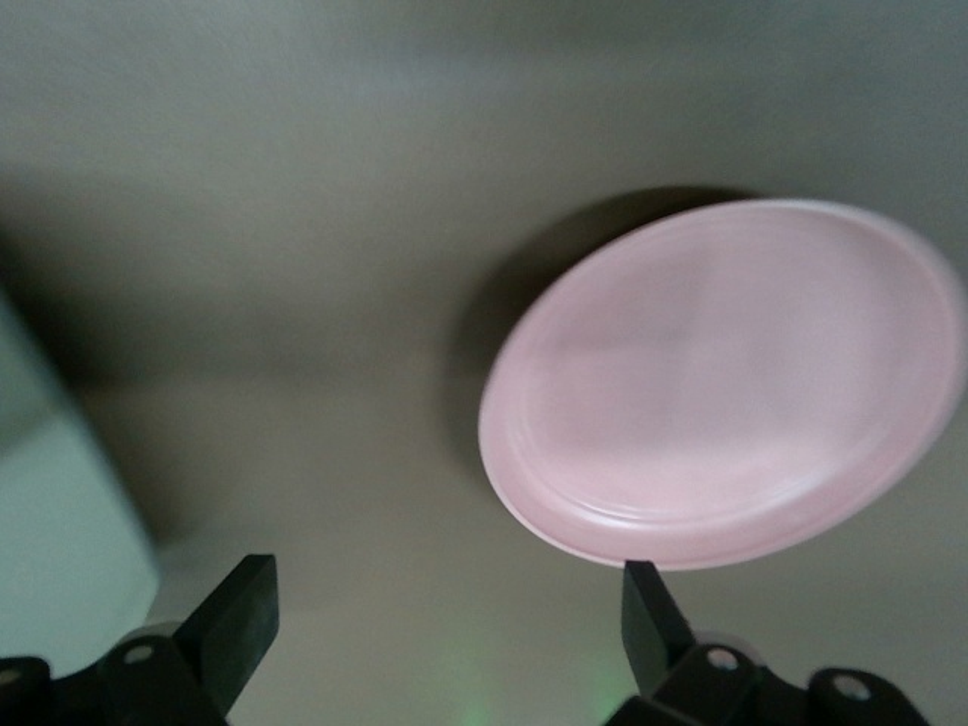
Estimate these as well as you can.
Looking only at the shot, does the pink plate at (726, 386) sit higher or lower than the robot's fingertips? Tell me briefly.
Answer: In the shot, the pink plate at (726, 386) appears higher than the robot's fingertips.
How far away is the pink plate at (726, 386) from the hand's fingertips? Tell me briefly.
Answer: Distance from the fingertips to the pink plate: 16.8 cm.
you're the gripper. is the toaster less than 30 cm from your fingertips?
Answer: Yes.
